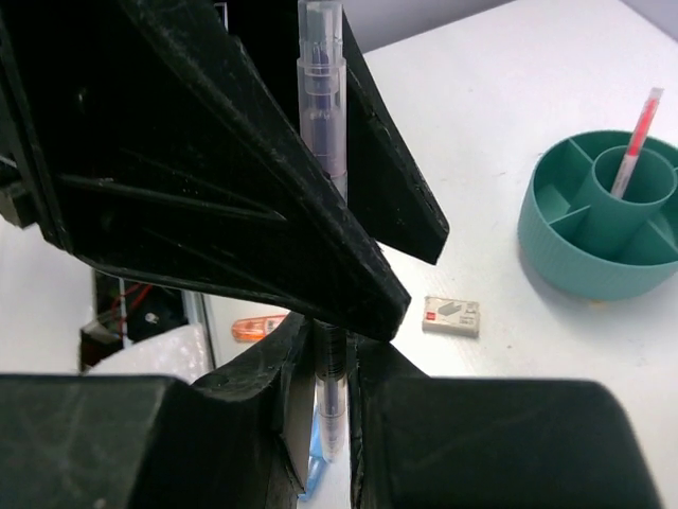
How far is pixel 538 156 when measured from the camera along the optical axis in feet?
1.670

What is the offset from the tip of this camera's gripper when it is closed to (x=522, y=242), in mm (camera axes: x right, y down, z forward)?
(181, -28, 267)

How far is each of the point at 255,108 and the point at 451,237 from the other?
416mm

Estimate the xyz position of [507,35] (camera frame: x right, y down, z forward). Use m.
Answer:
(0.245, -0.331, 0.631)

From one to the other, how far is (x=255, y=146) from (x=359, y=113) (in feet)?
0.132

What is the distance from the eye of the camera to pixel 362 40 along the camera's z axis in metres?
0.689

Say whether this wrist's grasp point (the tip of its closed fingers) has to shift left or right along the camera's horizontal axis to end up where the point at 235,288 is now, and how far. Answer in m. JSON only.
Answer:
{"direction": "left", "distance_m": 0.021}

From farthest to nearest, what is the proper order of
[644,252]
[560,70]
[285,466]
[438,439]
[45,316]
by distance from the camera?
[560,70], [45,316], [644,252], [285,466], [438,439]

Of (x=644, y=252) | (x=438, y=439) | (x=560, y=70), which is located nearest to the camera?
(x=438, y=439)

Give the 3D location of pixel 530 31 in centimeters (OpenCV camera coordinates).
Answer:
(27.8, -33.6, 62.8)

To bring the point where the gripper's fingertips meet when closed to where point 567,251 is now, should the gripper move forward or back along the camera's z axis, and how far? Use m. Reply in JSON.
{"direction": "forward", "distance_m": 0.200}

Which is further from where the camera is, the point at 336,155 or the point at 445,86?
the point at 445,86

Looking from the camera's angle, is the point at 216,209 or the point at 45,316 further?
the point at 45,316

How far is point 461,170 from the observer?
516 mm

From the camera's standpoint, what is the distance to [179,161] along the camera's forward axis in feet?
0.295

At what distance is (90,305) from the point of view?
50.1 cm

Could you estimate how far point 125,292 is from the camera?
49.1cm

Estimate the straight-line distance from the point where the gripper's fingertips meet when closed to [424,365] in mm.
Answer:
284

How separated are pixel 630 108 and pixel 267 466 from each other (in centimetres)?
63.1

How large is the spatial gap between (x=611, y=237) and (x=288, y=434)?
0.379 m

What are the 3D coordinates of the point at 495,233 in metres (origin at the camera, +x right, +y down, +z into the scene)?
(0.165, -0.020, 0.465)

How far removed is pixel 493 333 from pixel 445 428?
1.339ft

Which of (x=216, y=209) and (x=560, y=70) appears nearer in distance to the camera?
(x=216, y=209)

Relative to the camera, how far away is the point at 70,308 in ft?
1.651

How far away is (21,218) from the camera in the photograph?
96 mm

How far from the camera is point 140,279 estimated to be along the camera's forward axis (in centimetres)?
10.0

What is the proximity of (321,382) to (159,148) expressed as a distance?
0.083 meters
